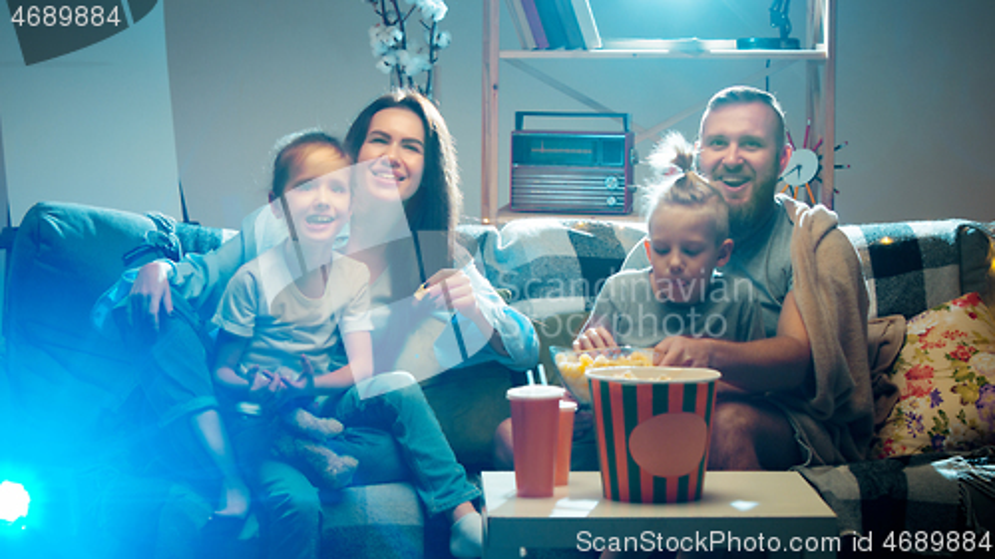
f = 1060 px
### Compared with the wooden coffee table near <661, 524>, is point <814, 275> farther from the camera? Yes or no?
yes

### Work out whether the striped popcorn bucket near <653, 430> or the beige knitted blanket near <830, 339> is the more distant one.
the beige knitted blanket

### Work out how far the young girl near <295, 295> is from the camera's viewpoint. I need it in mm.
roughly 2009 millimeters

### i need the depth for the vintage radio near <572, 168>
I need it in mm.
roughly 2677 millimeters

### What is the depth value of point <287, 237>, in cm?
roughly 204 centimeters

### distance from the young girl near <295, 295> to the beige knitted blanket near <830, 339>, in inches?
roughly 39 inches

